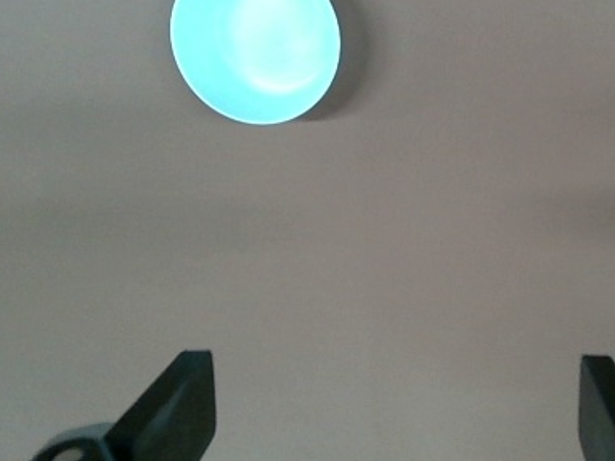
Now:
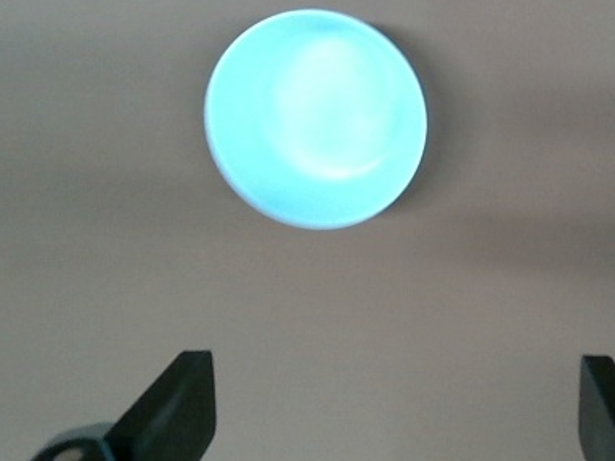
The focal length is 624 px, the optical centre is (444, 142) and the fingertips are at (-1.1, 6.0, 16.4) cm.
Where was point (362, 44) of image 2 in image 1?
out of view
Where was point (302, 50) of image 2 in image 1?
out of view
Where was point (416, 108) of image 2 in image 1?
[333, 26]
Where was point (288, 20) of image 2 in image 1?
out of view
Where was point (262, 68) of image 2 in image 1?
[214, 3]
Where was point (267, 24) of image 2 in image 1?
out of view
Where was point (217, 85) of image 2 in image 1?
[176, 17]
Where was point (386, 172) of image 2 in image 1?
[318, 82]
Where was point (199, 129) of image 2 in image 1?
[166, 57]
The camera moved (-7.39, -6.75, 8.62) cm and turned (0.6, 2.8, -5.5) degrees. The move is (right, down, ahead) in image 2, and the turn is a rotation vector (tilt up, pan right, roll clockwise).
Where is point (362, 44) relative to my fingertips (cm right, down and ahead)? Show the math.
Match in image 1: out of view, so can't triangulate
Estimated depth ≈ 35.3 cm
Right of the camera = (x - centre x) · depth / focal length = (362 - 444) · 35.3 / 624 = -4.6 cm
Down from the camera = (y - centre y) · depth / focal length = (44 - 142) · 35.3 / 624 = -5.5 cm
Offset = (right, down, depth) - fingertips = (-4.6, -5.5, 35.3) - (-1.1, 6.0, 16.4) = (-3.5, -11.5, 18.9) cm
Would closing now pinch that exact spot? no
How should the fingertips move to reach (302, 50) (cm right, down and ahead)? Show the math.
Match in image 1: out of view, so can't triangulate
Estimated depth ≈ 35.5 cm
Right of the camera = (x - centre x) · depth / focal length = (302 - 444) · 35.5 / 624 = -8.1 cm
Down from the camera = (y - centre y) · depth / focal length = (50 - 142) · 35.5 / 624 = -5.2 cm
Offset = (right, down, depth) - fingertips = (-8.1, -5.2, 35.5) - (-1.1, 6.0, 16.4) = (-7.0, -11.2, 19.1) cm
Would closing now pinch that exact spot? no
